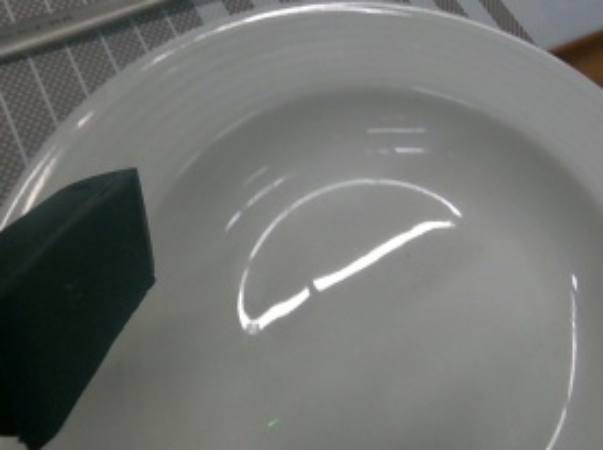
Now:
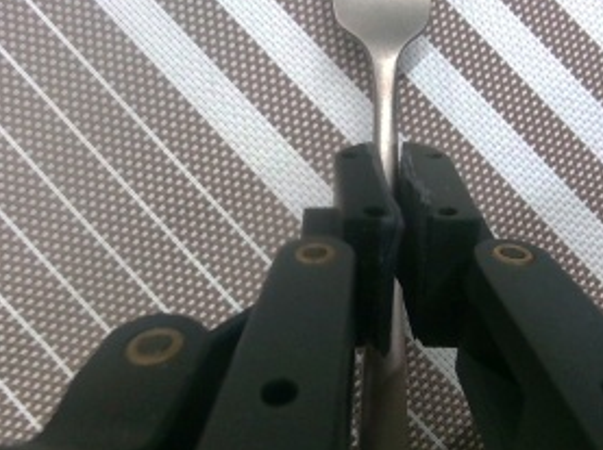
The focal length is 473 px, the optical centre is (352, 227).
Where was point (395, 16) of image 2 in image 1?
out of view
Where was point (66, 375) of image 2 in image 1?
[5, 3]
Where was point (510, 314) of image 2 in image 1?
on the gripper
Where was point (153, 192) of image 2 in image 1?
out of view
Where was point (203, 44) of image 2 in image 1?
out of view
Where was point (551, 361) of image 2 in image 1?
on the gripper
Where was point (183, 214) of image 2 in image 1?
out of view
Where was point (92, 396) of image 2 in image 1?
on the gripper
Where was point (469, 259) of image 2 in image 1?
on the gripper
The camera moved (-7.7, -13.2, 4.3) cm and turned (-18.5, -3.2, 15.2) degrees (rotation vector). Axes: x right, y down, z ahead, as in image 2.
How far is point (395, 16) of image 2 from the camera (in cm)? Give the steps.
In image 1: out of view, so can't triangulate
Depth by eye: about 10.8 cm
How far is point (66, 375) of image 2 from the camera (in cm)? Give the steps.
In image 1: (5, 3)
Lens distortion: small
Corrected for the turn = (5, 3) rotated by (18.5, 3.2, -15.2) degrees = (-93, -82)
Parallax in y = -82 - 375 = -457 px
Pixels from centre = -82 - 227 = -309 px
Depth = (focal length * move down - pixels from centre * move ahead) / parallax = (473 * (-13.2) - (-309) * 4.3) / (-457) = (-6243.6 - (-1328.7)) / (-457) = -4914.9 / (-457) = 10.8 cm
